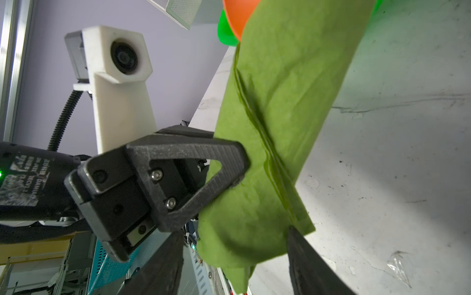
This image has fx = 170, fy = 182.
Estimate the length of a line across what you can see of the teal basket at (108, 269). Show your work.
Physical size ≈ 13.3 cm
Opposite edges: (91, 267), (126, 273)
Size in pixels = √((126 - 91)² + (273 - 267)²) = 36 px
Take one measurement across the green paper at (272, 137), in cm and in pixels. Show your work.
Physical size ≈ 5.1 cm
Opposite edges: (217, 123), (311, 148)
Size in pixels = √((311 - 217)² + (148 - 123)²) = 97 px
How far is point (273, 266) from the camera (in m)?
0.23
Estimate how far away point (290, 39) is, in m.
0.06
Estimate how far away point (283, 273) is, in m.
0.22
